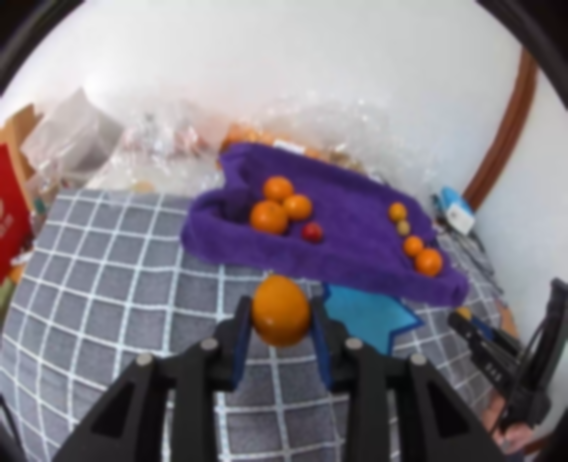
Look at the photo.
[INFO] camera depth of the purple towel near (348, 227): 28.7 centimetres
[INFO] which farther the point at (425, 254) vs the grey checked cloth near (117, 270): the point at (425, 254)
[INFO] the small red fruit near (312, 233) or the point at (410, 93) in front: the small red fruit near (312, 233)
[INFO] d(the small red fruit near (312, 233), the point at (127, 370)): 21.3 centimetres
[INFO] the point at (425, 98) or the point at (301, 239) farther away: the point at (425, 98)
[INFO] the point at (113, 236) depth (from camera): 18.4 centimetres
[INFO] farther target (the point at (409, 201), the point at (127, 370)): the point at (409, 201)
